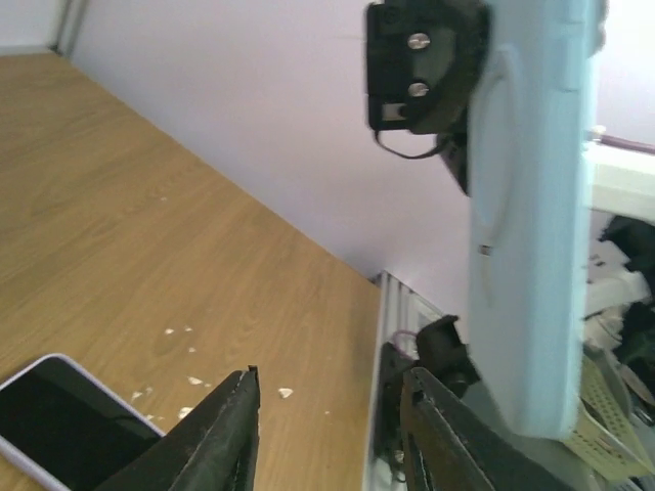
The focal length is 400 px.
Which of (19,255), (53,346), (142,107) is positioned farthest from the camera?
(142,107)

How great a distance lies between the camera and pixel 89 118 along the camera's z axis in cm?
59.8

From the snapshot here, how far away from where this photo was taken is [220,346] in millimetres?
458

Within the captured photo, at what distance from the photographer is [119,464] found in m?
0.309

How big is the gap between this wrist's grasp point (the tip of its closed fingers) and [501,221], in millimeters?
64

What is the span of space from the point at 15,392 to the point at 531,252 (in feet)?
1.204

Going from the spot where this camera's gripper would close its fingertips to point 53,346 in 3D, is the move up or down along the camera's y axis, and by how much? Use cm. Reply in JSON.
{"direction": "down", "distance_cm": 5.1}

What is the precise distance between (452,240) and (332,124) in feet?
1.047

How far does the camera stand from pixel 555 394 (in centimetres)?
8.9

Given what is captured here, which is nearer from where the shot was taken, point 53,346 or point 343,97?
point 53,346

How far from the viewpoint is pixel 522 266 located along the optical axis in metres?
0.092

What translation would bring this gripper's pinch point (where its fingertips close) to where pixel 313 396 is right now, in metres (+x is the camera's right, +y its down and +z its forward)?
(-0.016, 0.145, 0.396)

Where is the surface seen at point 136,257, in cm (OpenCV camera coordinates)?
(-22.4, 0.9, 47.2)

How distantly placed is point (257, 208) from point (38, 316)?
0.403 metres

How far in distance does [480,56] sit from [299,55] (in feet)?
1.922

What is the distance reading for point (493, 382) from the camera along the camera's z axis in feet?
0.368

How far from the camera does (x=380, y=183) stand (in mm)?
745

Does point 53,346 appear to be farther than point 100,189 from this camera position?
No

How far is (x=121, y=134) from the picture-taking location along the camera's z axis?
0.617 meters

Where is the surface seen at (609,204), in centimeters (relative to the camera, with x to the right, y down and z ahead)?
(25.0, -4.0, 35.0)

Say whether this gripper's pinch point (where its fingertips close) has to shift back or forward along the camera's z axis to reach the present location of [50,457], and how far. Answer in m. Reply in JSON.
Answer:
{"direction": "forward", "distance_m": 0.191}

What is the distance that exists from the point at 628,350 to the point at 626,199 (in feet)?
4.245

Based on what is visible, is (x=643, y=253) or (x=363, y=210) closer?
(x=643, y=253)

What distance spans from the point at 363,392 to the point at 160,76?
0.637 metres

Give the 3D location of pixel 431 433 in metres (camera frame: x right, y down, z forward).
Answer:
(0.020, 0.034, 0.074)

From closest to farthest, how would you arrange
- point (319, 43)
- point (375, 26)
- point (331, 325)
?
1. point (375, 26)
2. point (331, 325)
3. point (319, 43)

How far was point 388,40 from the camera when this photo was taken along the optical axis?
7.83 inches
